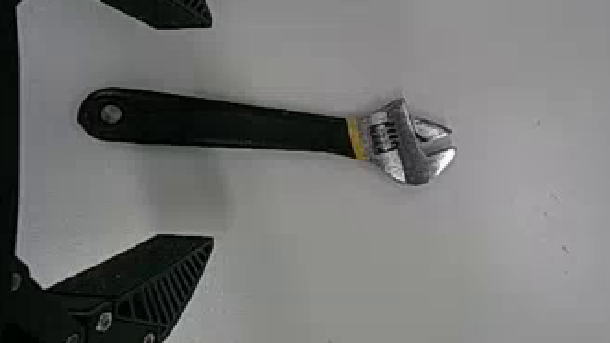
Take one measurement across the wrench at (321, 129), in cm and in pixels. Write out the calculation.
True span ≈ 18.8 cm
Edges: (89, 96), (453, 148)
Span in pixels = sqrt((453 - 89)^2 + (148 - 96)^2) = 368 px
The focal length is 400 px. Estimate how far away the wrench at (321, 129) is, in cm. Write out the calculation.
Distance from the camera = focal length * true span / span in pixels = 400 * 18.8 / 368 = 20.4 cm
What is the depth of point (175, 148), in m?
0.196
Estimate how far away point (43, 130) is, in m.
0.179
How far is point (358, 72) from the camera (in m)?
0.228
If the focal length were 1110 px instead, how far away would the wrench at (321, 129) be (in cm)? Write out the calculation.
Distance from the camera = focal length * true span / span in pixels = 1110 * 18.8 / 368 = 56.7 cm
